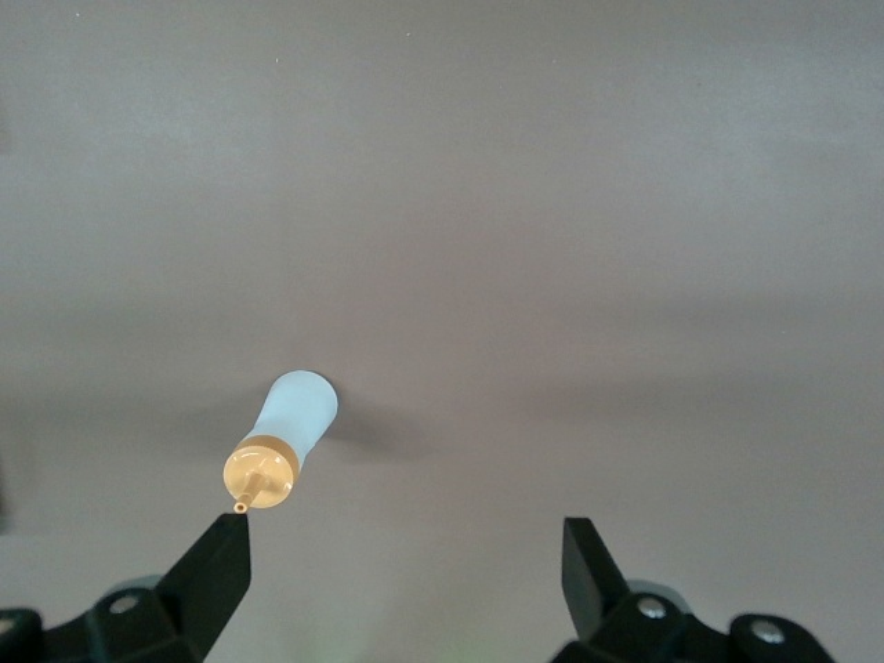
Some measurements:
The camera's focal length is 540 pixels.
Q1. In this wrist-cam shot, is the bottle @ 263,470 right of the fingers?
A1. no

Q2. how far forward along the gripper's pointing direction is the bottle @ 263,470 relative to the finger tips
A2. I'd say 228 millimetres.

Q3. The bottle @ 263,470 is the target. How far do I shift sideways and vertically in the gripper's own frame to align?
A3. Shift 123 millimetres to the left and 69 millimetres down.

